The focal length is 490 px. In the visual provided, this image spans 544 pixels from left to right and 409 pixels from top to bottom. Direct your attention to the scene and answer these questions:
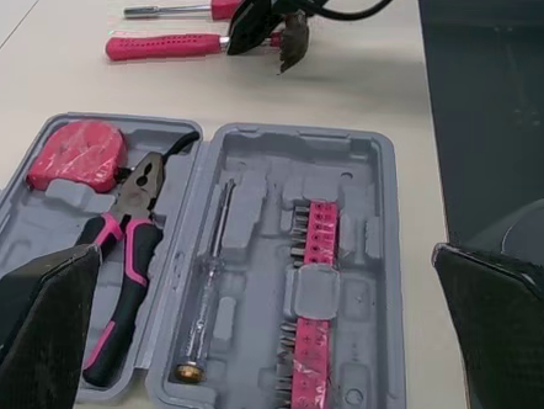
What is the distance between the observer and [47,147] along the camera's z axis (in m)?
0.32

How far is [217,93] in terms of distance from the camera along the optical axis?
1.258 feet

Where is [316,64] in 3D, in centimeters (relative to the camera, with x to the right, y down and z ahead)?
(3.7, -11.5, 40.4)

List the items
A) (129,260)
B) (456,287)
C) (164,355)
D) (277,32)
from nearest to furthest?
(456,287)
(164,355)
(129,260)
(277,32)

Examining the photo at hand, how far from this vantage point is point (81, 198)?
298mm

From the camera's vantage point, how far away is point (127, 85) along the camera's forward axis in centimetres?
39.3

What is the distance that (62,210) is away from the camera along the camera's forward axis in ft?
0.99

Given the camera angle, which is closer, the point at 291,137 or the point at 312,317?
the point at 312,317

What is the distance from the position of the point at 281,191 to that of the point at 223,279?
0.231 feet

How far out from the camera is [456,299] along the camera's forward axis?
97 millimetres

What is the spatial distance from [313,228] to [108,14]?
1.076 ft

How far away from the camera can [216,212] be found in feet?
0.95

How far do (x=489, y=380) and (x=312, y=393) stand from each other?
153mm

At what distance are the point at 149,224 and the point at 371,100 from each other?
19.6 centimetres

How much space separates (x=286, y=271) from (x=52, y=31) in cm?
34.7

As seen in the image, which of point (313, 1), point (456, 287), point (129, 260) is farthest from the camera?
point (313, 1)

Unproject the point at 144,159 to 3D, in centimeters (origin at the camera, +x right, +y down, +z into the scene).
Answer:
(-8.5, -3.0, 31.8)

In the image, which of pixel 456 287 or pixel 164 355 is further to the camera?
pixel 164 355

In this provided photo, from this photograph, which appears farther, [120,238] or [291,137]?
[291,137]

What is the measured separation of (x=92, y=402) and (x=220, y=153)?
6.66 inches

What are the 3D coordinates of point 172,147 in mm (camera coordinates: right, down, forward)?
(-67, -39, 326)

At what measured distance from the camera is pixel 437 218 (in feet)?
1.00

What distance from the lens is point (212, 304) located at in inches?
10.21
